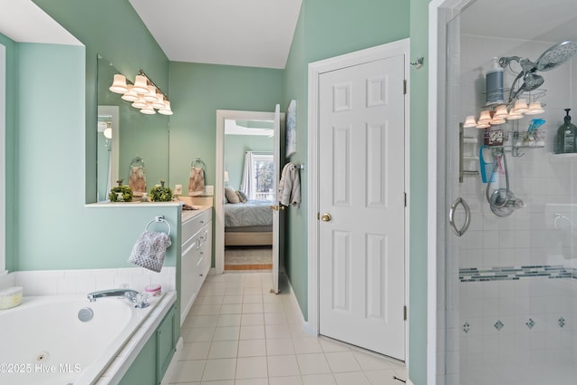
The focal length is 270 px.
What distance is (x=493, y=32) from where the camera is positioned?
1.38 metres

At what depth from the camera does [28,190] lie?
171 centimetres

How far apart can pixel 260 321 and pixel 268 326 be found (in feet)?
0.40

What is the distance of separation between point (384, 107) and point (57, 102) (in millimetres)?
2143

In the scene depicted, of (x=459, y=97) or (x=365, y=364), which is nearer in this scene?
(x=459, y=97)

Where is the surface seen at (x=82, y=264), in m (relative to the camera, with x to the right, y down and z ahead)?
(-1.31, 0.46, 1.74)

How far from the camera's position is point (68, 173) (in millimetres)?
1740

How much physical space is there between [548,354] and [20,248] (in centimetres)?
316

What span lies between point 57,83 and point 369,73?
6.78 ft

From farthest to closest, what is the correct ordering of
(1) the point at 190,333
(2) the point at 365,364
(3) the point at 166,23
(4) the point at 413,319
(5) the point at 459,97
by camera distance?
(3) the point at 166,23 > (1) the point at 190,333 > (2) the point at 365,364 > (4) the point at 413,319 > (5) the point at 459,97

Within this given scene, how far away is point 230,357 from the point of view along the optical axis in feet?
6.31

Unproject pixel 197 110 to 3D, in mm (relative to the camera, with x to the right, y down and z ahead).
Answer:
(-1244, -1107, 3701)

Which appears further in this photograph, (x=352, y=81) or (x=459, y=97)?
(x=352, y=81)

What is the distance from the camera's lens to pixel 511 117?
1.46 m

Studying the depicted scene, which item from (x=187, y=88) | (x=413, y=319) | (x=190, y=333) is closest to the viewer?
(x=413, y=319)

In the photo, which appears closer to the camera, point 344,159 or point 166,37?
point 344,159

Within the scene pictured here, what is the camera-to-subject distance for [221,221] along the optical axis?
147 inches

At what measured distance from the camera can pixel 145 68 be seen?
285 centimetres

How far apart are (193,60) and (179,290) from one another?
301 centimetres

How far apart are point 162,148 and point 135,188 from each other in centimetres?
94

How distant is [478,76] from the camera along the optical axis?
4.48ft

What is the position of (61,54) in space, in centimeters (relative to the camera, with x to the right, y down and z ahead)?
(-144, -87, 173)

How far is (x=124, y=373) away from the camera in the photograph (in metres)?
1.11
